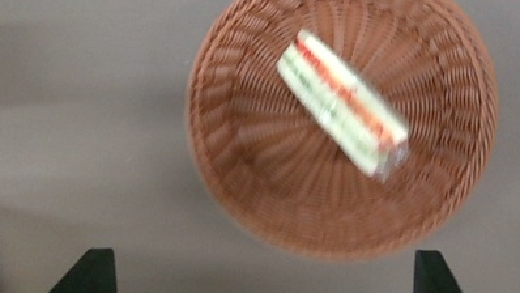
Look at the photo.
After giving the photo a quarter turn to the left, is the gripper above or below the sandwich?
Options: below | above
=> below
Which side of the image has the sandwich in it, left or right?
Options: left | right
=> right
